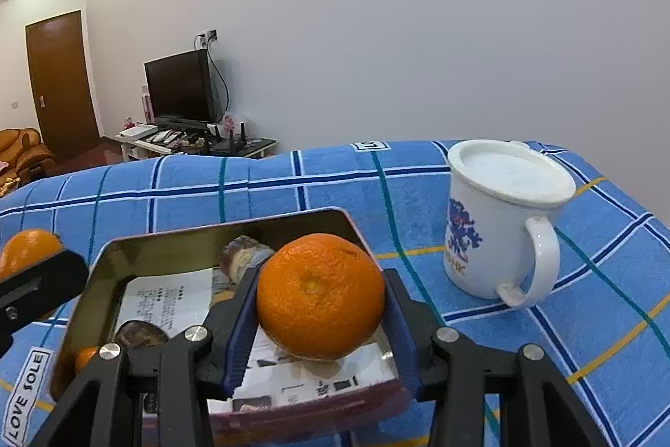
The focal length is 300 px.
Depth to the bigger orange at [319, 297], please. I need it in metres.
0.090
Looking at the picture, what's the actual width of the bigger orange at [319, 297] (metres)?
0.043
